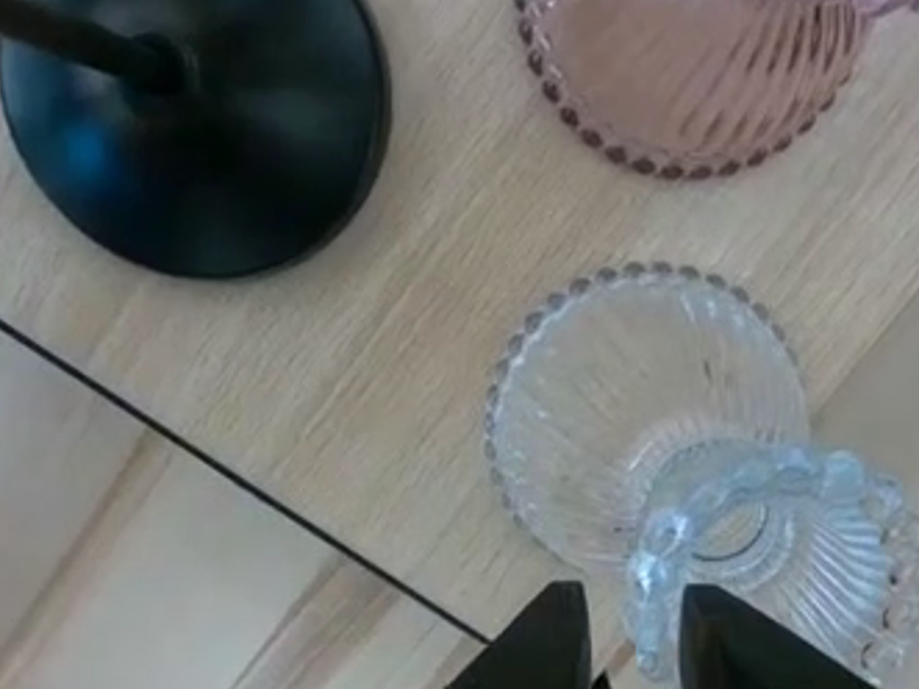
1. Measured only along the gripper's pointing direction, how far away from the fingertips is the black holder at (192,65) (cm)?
9 centimetres
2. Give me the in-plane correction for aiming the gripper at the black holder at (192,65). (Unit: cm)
left by 8 centimetres; up by 7 centimetres
